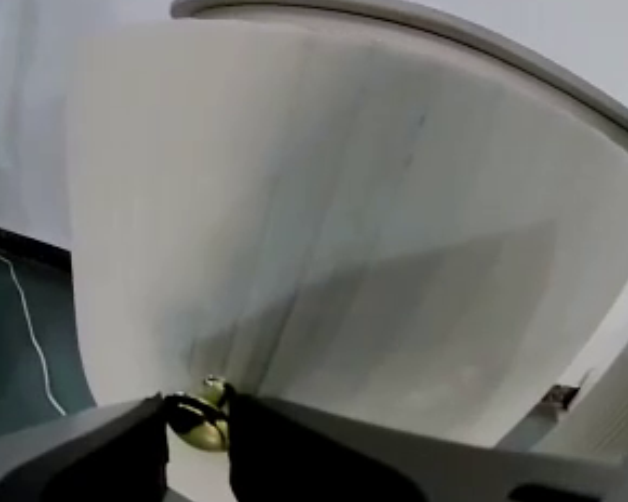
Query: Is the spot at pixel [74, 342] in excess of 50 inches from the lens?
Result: No.
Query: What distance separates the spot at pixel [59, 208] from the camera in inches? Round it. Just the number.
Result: 29
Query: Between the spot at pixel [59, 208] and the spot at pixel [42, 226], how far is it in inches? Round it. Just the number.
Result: 4
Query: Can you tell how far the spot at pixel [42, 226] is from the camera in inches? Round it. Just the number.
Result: 30
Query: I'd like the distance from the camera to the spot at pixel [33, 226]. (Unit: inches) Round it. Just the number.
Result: 30
